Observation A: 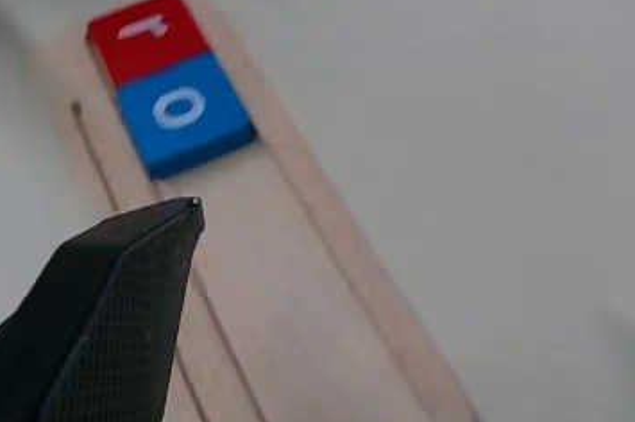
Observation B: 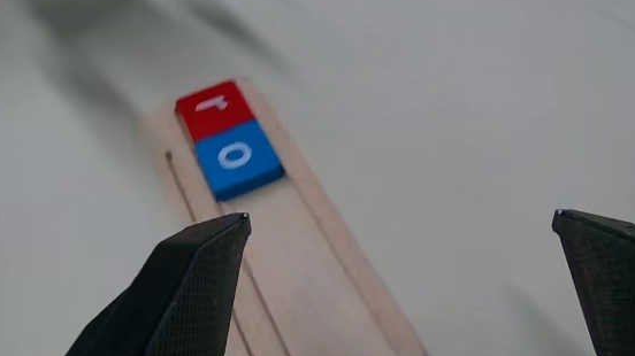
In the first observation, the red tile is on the left.
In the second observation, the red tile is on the left.
